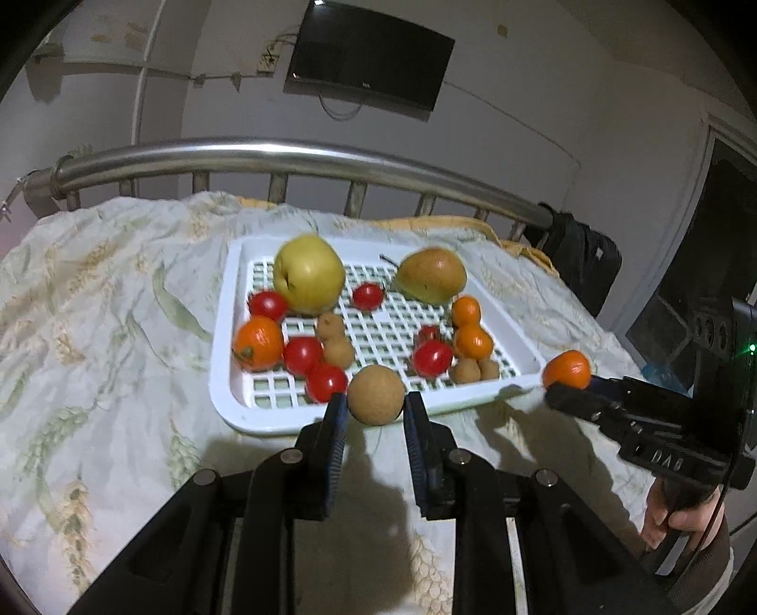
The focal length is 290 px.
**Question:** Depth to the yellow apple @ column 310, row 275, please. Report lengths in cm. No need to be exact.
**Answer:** 24 cm

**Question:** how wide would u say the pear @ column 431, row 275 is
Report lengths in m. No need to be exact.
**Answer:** 0.08 m

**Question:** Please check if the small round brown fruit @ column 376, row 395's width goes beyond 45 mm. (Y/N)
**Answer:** N

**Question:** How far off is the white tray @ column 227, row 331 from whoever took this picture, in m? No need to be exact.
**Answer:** 0.20 m

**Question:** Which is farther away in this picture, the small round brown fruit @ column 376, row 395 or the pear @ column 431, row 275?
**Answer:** the pear

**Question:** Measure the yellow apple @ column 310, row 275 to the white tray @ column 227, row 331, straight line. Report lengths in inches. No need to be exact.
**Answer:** 3 in

